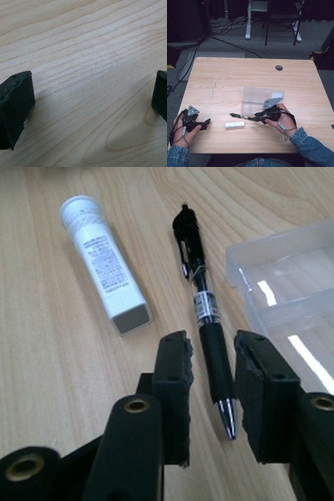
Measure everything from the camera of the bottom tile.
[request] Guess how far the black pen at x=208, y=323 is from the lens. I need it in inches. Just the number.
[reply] 6
